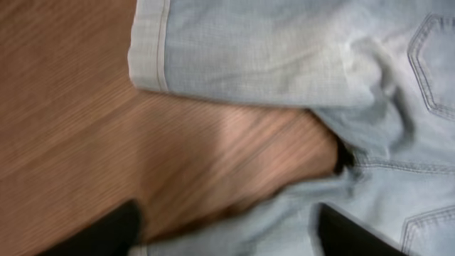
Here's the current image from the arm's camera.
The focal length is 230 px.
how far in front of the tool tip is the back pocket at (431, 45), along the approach Roughly 22.8 cm.
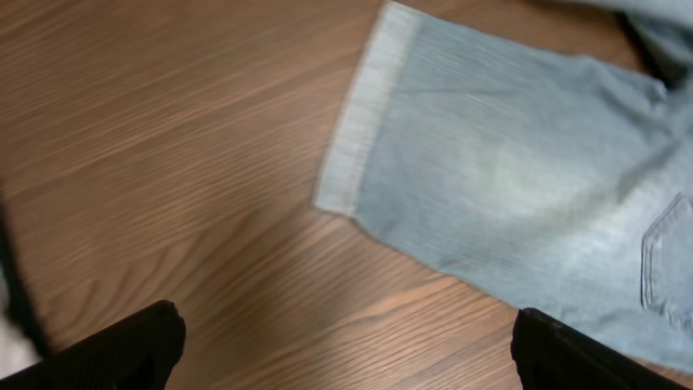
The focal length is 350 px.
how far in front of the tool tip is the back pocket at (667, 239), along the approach Roughly 22.1 cm.
